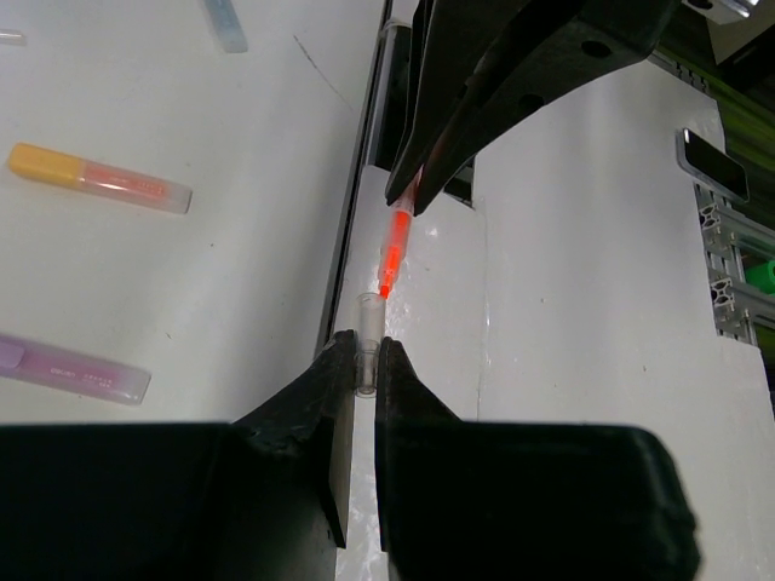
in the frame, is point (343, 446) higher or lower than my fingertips Point (343, 446) is lower in the frame.
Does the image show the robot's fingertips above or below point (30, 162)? In the image, the robot's fingertips are below point (30, 162).
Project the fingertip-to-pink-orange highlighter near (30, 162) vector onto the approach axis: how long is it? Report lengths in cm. Along where the gripper points, the separation between its tips and the pink-orange highlighter near (30, 162) is 19.8 cm.
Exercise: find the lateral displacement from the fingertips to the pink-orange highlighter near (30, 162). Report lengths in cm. Lining my fingers up with the pink-orange highlighter near (30, 162) takes a sideways move of 24.7 cm left.
